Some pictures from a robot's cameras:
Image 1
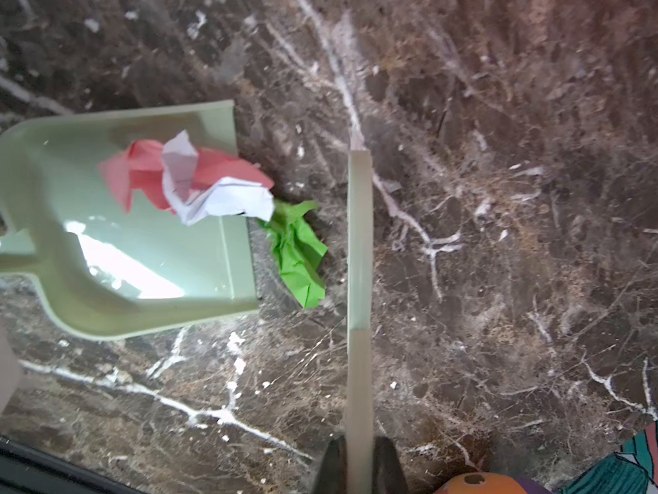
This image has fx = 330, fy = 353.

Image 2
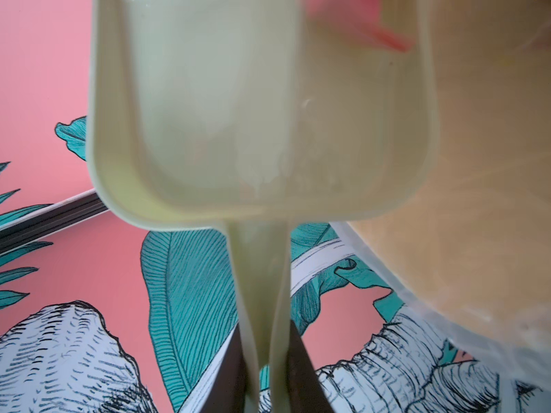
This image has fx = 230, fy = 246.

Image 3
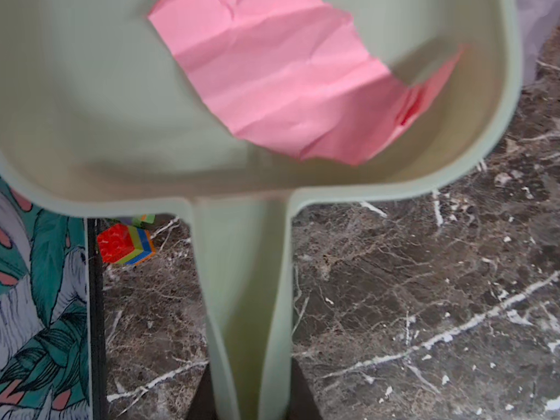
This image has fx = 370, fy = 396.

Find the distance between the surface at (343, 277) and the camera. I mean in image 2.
422 mm
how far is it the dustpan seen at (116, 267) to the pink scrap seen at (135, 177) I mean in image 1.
71 mm
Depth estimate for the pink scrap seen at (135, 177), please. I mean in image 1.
197 mm
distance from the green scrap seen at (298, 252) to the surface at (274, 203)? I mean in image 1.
35 mm
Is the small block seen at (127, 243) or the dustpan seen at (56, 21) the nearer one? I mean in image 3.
The dustpan
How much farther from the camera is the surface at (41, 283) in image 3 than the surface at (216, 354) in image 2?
90 mm
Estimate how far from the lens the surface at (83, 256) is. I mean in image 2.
446 mm
